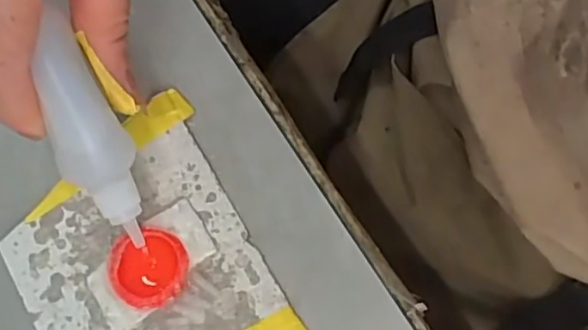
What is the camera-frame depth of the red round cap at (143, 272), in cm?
23.9
